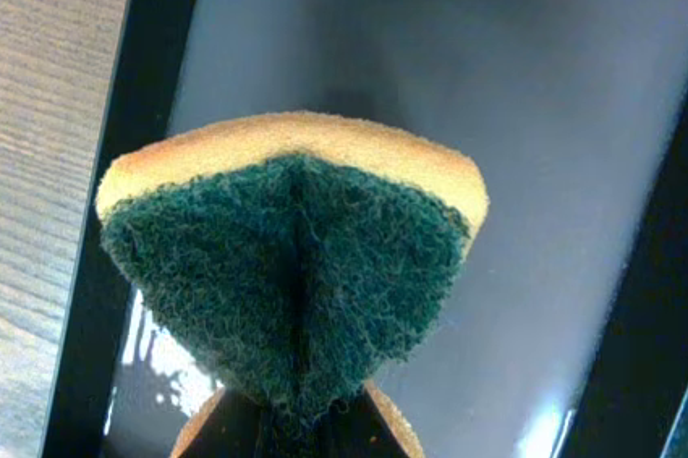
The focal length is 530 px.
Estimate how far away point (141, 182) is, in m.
0.073
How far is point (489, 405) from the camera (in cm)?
20.0
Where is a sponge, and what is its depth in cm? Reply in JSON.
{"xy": [295, 219], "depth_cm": 7.6}
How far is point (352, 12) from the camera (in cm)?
18.3
